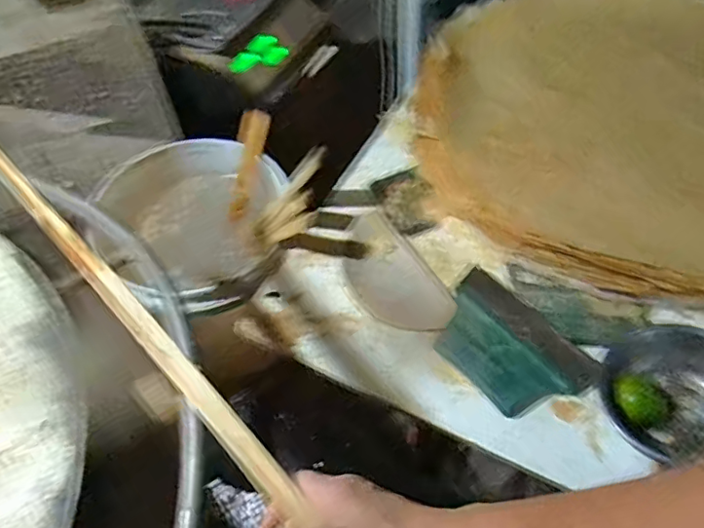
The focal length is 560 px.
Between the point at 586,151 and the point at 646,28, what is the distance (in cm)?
29.6

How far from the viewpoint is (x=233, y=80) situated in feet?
4.165

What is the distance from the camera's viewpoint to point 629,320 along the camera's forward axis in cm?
68.9

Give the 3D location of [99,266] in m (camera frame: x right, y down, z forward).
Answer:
(-0.177, 0.002, 0.414)

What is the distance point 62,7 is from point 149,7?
777 millimetres

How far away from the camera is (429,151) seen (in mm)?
803

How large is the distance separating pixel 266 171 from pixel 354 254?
0.727ft

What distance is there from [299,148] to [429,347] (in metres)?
0.803

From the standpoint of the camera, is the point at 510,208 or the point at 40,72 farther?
the point at 40,72

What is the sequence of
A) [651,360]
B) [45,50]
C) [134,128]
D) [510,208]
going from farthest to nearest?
[134,128], [45,50], [510,208], [651,360]

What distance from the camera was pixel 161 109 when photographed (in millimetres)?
923

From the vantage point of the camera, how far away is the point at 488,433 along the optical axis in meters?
0.620

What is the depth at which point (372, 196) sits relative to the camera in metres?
0.829

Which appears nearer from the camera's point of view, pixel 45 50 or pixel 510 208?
pixel 510 208

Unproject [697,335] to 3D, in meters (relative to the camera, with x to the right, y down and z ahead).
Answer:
(0.395, 0.082, 0.615)

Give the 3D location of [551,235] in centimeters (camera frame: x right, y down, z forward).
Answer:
(26.1, -3.7, 71.8)

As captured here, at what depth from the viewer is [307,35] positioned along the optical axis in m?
1.341

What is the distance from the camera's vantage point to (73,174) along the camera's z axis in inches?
38.63

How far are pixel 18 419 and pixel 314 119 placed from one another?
3.372 ft

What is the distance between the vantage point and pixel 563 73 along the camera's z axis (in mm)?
884

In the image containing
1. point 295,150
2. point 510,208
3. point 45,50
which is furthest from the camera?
point 295,150

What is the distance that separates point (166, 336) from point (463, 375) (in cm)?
37.7
